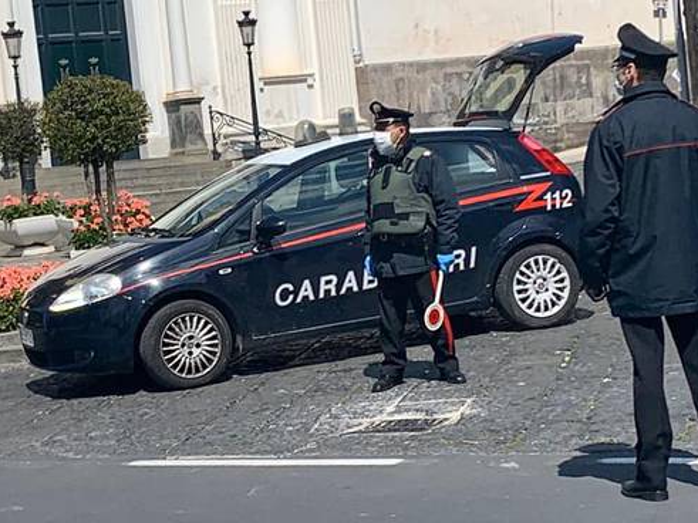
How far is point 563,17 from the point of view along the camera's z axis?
35894 millimetres

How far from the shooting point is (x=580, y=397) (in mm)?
8770

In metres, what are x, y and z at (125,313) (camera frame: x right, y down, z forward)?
(-1.46, 0.34, 9.94)

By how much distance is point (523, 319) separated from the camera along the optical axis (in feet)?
36.0

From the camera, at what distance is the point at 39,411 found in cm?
1003

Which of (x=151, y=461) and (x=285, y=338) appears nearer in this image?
(x=151, y=461)

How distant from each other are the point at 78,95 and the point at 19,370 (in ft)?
19.8

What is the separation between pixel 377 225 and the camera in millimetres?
9336

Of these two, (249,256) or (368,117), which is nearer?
(249,256)

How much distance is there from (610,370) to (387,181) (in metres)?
1.82

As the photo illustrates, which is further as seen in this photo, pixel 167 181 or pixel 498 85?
pixel 167 181

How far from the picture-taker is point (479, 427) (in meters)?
8.34

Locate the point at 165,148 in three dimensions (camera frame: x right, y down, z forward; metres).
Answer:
(-3.50, -2.16, 28.96)

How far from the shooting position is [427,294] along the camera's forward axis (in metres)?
9.39

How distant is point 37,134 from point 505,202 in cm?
1433

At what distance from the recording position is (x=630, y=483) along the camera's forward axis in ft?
21.6

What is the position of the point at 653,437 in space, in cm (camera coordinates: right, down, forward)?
(129, 74, 643)

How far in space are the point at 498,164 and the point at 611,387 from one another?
103 inches

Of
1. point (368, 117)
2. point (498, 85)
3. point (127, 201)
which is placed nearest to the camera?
point (498, 85)

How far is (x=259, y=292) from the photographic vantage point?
10.3 m

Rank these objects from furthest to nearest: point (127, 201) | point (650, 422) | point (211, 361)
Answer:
point (127, 201)
point (211, 361)
point (650, 422)

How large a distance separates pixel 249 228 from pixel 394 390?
166 centimetres

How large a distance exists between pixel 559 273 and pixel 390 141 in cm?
226
